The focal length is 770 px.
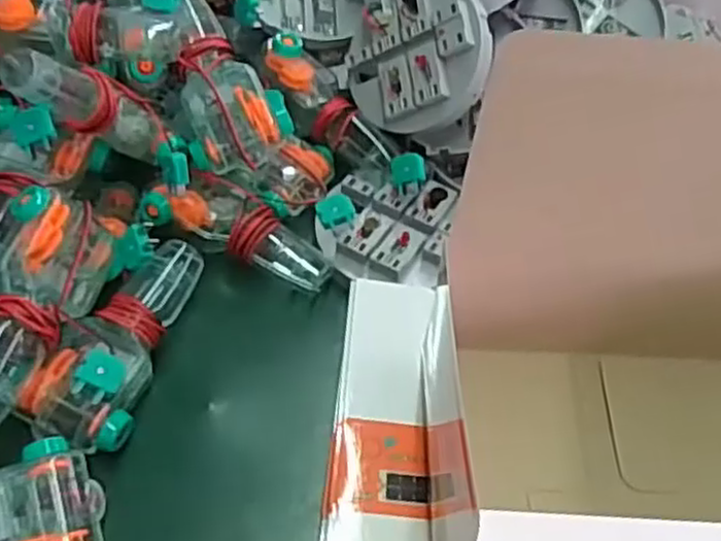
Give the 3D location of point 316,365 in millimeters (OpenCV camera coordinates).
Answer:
(-25, 54, 450)

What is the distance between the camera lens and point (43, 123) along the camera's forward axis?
0.41 m

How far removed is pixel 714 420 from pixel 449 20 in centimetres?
27.4

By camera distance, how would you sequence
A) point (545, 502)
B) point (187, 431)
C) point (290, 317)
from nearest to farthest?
point (545, 502)
point (187, 431)
point (290, 317)

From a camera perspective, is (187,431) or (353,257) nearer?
(187,431)

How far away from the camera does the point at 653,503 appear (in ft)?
1.21

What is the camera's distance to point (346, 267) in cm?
47.2

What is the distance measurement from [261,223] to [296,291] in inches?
1.85

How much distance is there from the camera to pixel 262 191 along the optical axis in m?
0.50

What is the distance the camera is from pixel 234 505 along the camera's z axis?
0.40 metres

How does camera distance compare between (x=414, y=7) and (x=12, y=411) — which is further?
(x=414, y=7)

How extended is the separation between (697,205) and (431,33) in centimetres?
22.2

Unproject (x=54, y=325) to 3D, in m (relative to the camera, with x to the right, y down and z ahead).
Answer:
(-0.152, 0.027, 0.383)

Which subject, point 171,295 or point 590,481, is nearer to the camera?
point 590,481

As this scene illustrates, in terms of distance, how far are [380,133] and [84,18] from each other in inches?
7.74

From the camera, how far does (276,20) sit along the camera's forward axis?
0.54 meters

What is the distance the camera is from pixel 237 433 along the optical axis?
0.42 meters

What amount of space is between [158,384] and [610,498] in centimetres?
24.1

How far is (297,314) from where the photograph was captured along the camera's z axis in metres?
0.47

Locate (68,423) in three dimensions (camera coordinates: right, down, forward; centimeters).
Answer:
(-14.9, 7.7, 39.9)

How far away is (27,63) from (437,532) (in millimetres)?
304

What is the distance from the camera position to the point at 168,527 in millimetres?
387

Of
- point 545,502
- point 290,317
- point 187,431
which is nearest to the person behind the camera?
point 545,502
